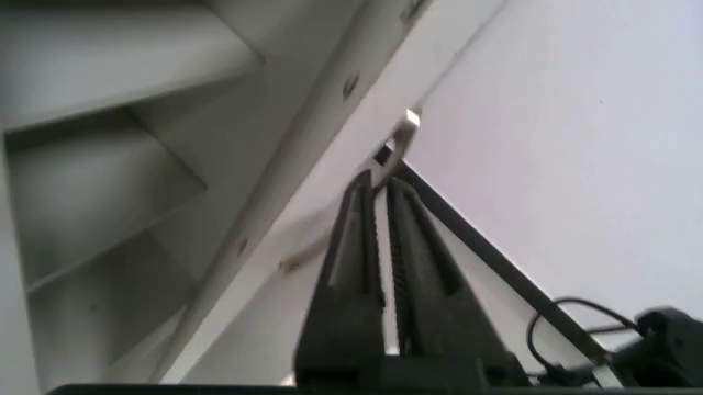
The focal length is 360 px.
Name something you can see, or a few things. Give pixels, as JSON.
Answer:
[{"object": "handle", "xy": [404, 126]}]

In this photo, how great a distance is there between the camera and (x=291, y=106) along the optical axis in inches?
11.33
